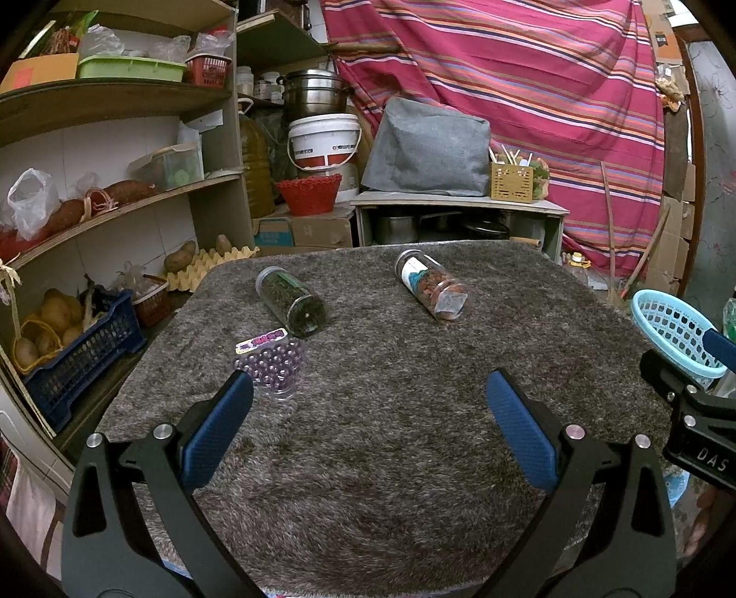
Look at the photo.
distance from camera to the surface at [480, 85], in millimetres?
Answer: Roughly 925 mm
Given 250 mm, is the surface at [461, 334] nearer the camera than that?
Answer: Nope
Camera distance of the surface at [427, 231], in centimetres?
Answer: Roughly 112.3 cm
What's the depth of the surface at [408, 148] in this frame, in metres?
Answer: Roughly 0.907 m
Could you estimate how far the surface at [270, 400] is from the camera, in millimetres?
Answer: Roughly 250 mm
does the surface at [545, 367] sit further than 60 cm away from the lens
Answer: Nope
